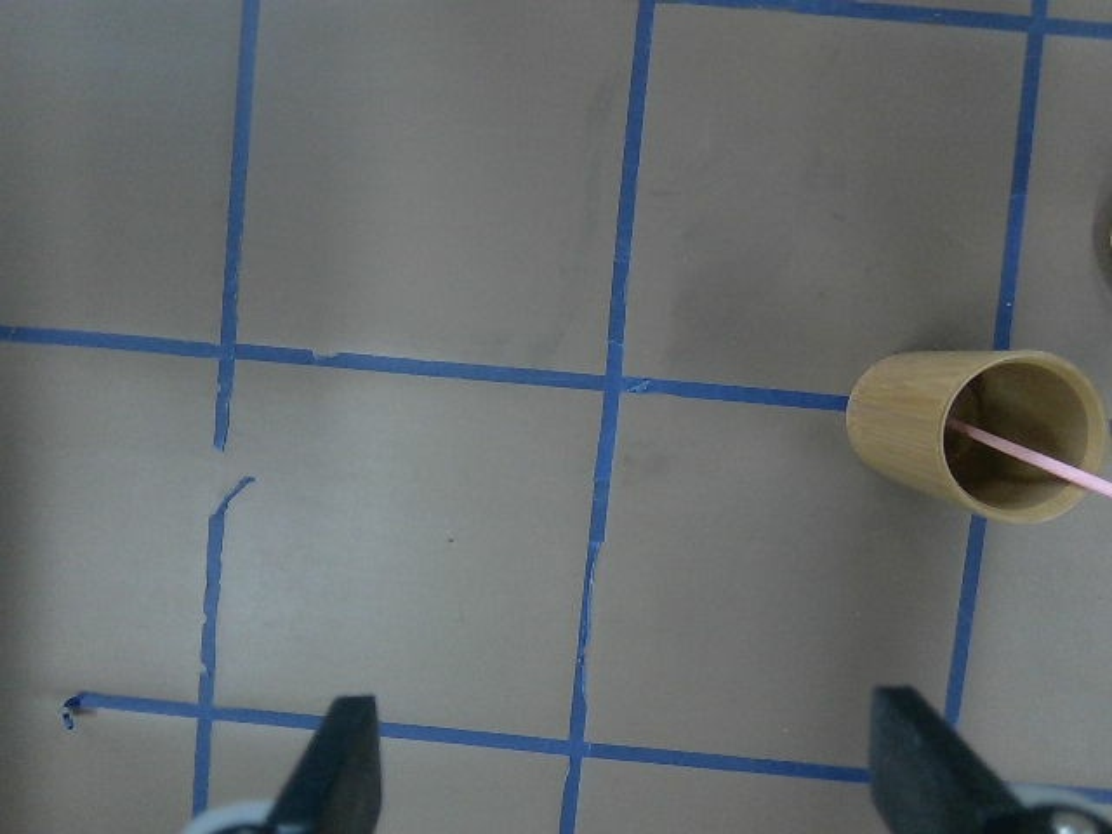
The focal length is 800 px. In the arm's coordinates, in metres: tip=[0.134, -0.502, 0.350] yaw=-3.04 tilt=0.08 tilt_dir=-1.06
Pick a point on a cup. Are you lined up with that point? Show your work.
Cup: at (1029, 398)
Going straight down, the gripper lands at: (600, 499)
Gap right in the image ~ 0.226 m
Gap up in the image ~ 0.060 m
Image right, in the arm's axes = (cos(yaw), sin(yaw)) = (cos(-3.04), sin(-3.04)) = (-0.995, -0.101)
Image up, in the arm's axes = (-sin(yaw), cos(yaw)) = (0.101, -0.995)
Move = gap right * image right + gap up * image up = 0.226 * (-0.995, -0.101) + 0.060 * (0.101, -0.995) = (-0.219, -0.083) m
Target = tip + move = (0.134, -0.502) + (-0.219, -0.083) = (-0.085, -0.585) m
Length of the move = sqrt((-0.219)**2 + (-0.083)**2) = 0.234 m
Lined up (within 0.02 m)? 0.234 >= 0.02, so no
